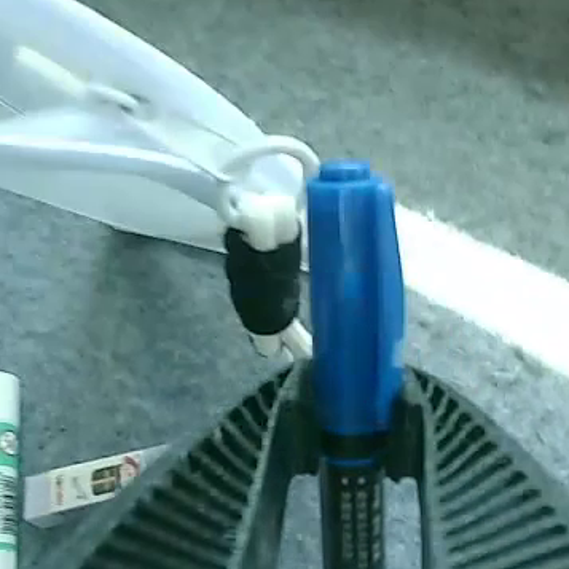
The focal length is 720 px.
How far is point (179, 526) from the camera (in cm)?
8.7
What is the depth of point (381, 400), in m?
0.12
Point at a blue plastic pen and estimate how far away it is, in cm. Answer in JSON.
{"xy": [357, 287], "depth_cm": 11.3}
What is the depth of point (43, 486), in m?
0.26
